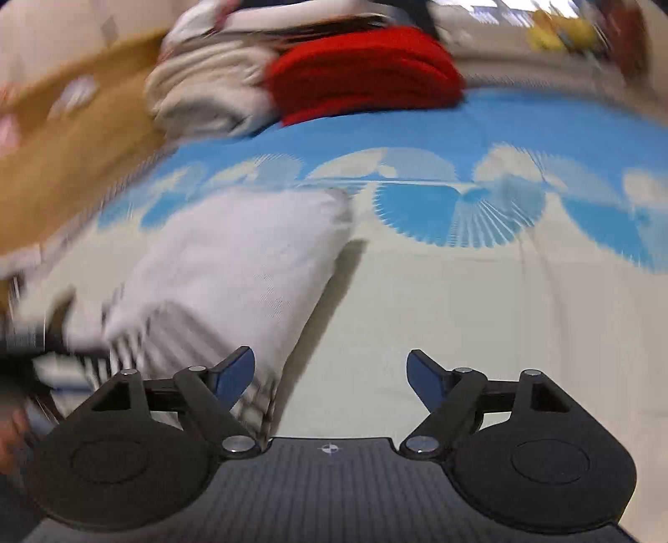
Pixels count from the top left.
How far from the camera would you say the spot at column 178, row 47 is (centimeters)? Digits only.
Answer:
81.2
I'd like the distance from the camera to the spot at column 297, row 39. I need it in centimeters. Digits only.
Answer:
77.3
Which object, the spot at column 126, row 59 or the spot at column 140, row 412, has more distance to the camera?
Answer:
spot at column 126, row 59
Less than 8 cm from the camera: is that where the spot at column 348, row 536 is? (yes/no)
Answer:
yes
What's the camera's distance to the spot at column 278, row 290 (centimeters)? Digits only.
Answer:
25.8
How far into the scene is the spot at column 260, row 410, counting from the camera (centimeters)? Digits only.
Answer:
22.2
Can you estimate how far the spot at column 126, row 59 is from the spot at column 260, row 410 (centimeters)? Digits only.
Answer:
146.3
